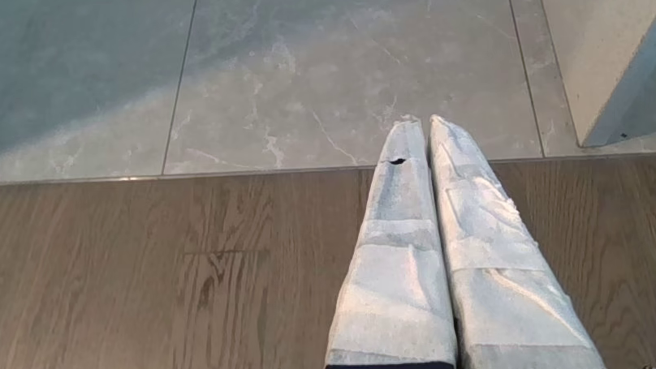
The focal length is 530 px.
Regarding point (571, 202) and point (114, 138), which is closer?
point (571, 202)

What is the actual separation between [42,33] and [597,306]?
1.068 m

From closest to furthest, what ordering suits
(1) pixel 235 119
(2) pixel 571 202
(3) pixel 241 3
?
(2) pixel 571 202
(1) pixel 235 119
(3) pixel 241 3

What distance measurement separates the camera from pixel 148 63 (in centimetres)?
97.9

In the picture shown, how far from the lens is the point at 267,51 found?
3.159ft

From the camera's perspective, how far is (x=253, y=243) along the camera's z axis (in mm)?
798

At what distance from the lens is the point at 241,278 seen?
778 mm

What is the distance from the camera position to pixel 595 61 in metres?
0.726

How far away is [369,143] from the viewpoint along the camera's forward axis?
2.797 feet

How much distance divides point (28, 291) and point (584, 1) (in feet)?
2.997

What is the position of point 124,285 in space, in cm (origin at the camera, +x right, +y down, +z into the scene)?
(-28.6, 14.3, 79.1)

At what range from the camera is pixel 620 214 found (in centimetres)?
75.3

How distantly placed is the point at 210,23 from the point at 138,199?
36.8 centimetres

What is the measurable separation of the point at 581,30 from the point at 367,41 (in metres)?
0.366

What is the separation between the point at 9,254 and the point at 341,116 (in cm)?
53.9

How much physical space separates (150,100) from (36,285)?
0.337 metres

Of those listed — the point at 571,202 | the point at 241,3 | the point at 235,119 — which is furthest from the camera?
the point at 241,3

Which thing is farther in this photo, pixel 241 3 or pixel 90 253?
pixel 241 3

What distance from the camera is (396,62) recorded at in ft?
3.027

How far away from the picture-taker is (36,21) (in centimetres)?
106.0

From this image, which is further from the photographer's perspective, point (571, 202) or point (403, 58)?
point (403, 58)

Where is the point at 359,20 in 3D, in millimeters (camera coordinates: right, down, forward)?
(60, -307, 978)

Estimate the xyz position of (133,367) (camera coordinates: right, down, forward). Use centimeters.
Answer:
(-25.5, 24.3, 74.1)
